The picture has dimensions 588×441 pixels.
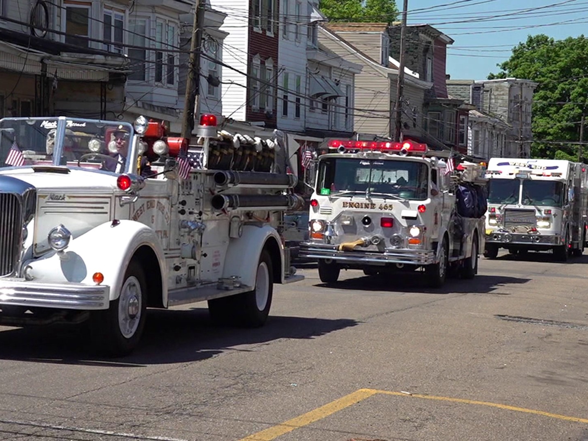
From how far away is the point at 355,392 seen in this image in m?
9.05

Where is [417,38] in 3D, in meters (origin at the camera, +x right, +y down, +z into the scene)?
(6.89, -10.19, 58.79)

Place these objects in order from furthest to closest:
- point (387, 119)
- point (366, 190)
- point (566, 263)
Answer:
1. point (387, 119)
2. point (566, 263)
3. point (366, 190)

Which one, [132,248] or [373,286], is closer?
[132,248]

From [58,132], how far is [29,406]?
3.88 metres

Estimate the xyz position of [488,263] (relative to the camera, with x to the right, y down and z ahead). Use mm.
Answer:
(5574, 1244, 29947)

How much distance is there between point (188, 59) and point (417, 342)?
73.3 feet

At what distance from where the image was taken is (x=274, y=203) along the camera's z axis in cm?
1369

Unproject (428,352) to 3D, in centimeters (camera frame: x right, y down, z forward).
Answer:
(148, 146, 1160)

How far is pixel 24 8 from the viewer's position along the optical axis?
26.2 metres

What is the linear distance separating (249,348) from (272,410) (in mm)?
3155

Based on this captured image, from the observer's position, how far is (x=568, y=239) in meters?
32.3

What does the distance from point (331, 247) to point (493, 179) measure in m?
13.0

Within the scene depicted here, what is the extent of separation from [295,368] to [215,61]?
787 inches

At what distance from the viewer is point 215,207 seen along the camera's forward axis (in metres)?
12.1

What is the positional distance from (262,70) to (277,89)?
1417mm

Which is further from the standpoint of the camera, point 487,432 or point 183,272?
point 183,272

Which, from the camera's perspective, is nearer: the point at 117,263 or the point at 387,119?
the point at 117,263

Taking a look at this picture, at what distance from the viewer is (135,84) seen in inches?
1249

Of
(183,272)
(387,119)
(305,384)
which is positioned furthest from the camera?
(387,119)

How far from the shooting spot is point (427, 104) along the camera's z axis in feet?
199

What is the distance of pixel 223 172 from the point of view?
39.4 ft

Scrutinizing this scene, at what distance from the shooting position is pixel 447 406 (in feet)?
28.4
